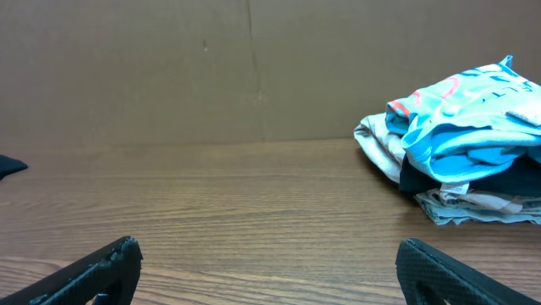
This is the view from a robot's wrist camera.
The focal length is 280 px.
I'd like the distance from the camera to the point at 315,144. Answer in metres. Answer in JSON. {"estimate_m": 0.61}
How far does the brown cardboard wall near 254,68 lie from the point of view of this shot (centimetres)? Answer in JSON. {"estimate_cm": 57}
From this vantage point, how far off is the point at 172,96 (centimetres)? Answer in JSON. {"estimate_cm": 62}
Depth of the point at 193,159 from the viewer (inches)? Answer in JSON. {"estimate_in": 24}
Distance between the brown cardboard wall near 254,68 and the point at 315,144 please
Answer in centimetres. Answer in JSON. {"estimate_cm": 21}
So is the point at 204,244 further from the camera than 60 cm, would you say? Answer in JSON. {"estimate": false}
